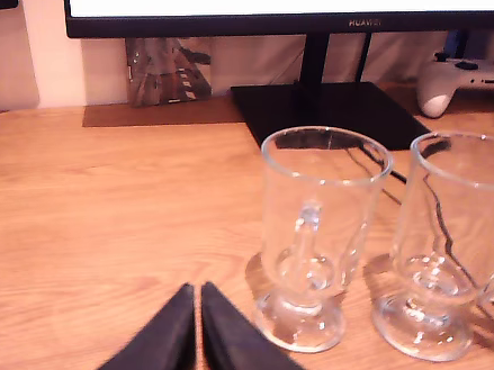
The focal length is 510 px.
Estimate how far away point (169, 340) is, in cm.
9.9
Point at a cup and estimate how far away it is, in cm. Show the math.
Position in the image: (319, 167)
Endpoints: (317, 351), (328, 127)
Apparent span = √((328 − 317)² + (351 − 127)²) = 224 px
Physical span ≈ 12.4 cm
Depth = focal length × physical span / apparent span = 510 × 12.4 / 224 = 28.2 cm
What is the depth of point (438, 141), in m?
0.269
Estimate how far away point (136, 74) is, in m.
0.578
